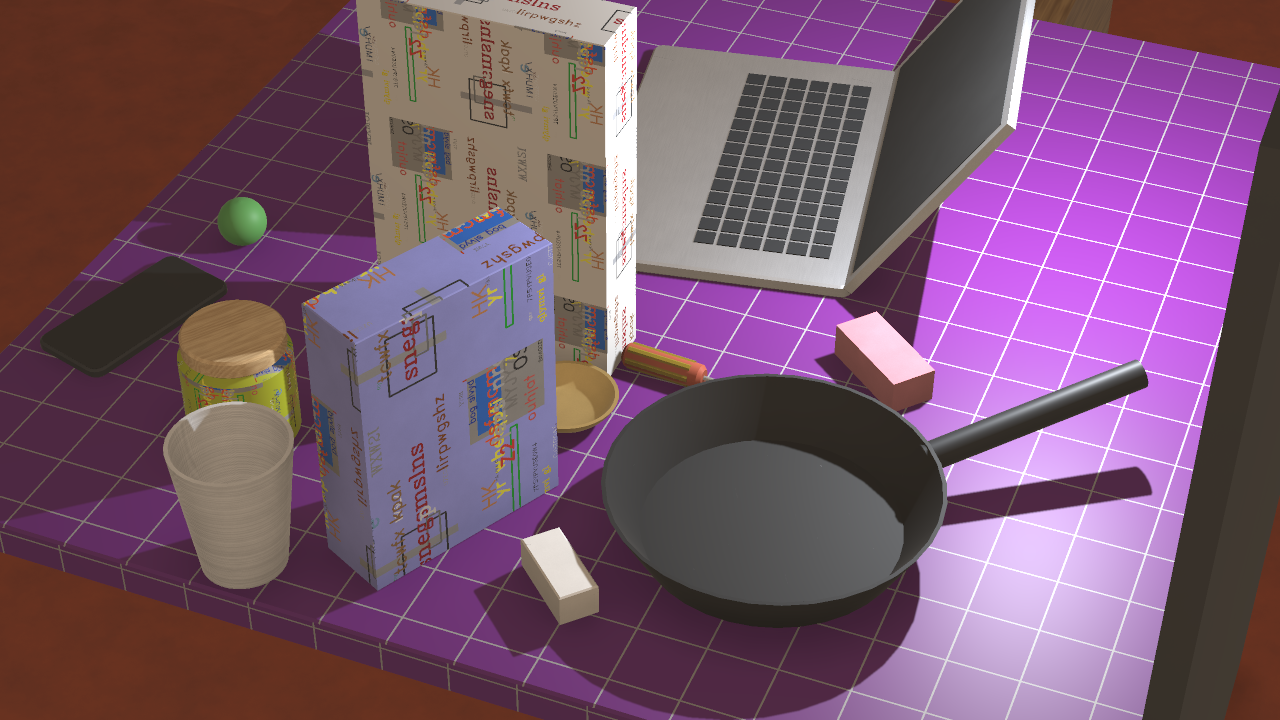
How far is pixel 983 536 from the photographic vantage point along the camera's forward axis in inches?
64.39

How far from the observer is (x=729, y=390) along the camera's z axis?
170.1 cm

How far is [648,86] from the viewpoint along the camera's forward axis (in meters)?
2.07

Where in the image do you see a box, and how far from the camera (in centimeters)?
(512, 141), 166.3 centimeters

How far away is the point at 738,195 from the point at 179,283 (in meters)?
0.46

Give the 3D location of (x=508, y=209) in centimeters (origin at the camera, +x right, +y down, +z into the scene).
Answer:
(-9.6, -11.0, 170.3)

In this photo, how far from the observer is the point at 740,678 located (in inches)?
60.18

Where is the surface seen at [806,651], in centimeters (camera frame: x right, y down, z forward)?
(11.1, 19.4, 154.8)

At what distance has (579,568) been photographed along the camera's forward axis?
157.2cm

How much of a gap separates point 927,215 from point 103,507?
65.3cm

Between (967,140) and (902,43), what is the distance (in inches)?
15.61

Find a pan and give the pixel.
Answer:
(798, 489)

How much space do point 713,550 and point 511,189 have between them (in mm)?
303

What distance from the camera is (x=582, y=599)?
1.56 m

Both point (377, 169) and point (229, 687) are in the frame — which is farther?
point (229, 687)

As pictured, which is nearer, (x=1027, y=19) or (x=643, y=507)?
(x=643, y=507)

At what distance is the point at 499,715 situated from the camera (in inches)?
99.30

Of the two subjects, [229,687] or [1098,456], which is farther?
[229,687]

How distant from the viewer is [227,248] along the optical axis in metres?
1.90
